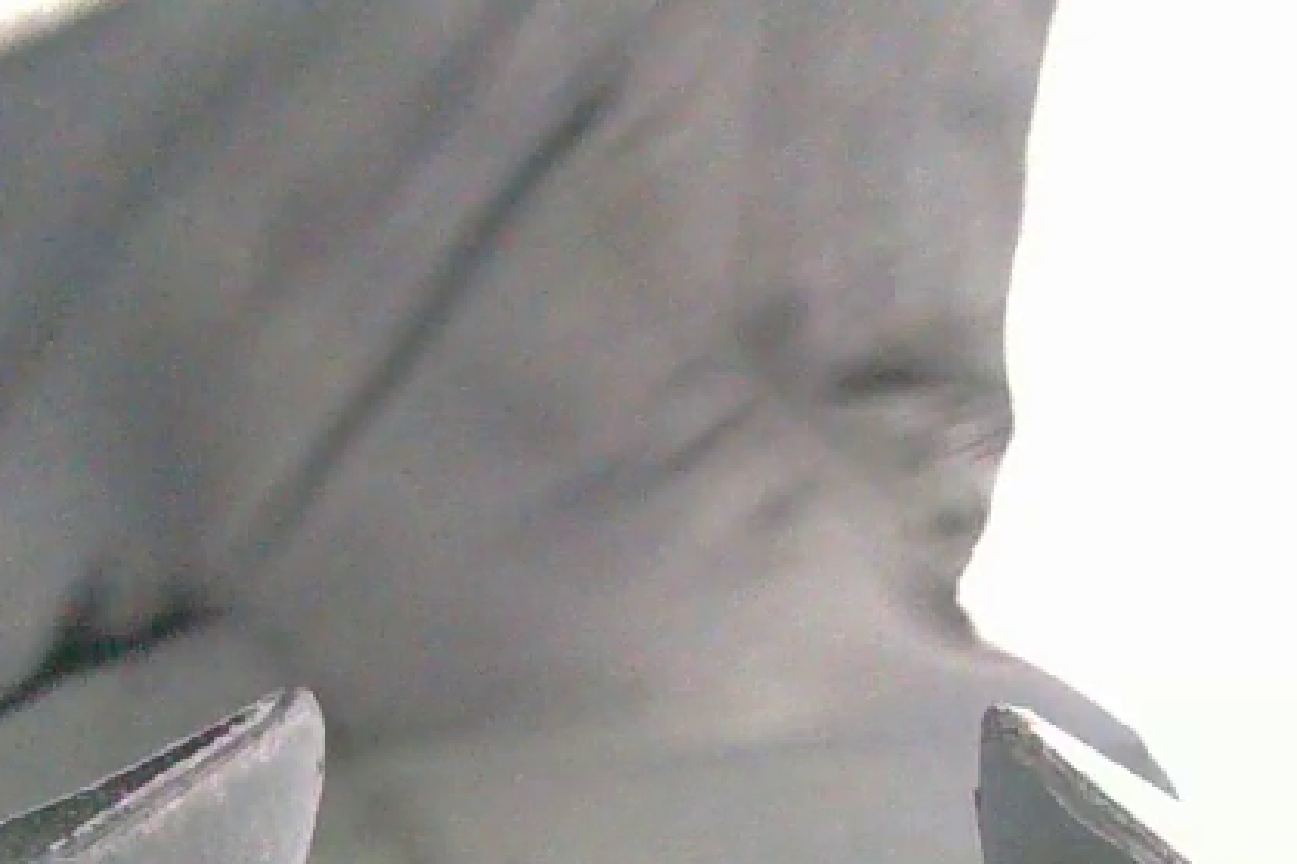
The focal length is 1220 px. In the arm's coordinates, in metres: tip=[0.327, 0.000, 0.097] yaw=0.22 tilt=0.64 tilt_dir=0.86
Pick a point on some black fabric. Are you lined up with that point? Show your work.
Black fabric: at (453, 314)
Spot straight below the gripper: (403, 465)
Offset right in the picture ≈ 0.012 m
Offset up in the picture ≈ 0.026 m
Picture right, in the arm's axes = (cos(yaw), sin(yaw)) = (cos(0.22), sin(0.22)) = (0.976, 0.218)
Picture up, in the arm's axes = (-sin(yaw), cos(yaw)) = (-0.218, 0.976)
Move = offset right × picture right + offset up × picture up = 0.012 × (0.976, 0.218) + 0.026 × (-0.218, 0.976) = (0.006, 0.028) m
Target = tip + move = (0.327, 0.000) + (0.006, 0.028) = (0.333, 0.028) m
Length of the move = √(0.006² + 0.028²) = 0.029 m
Lined up (within 0.02 m)? 0.029 ≥ 0.02, so no
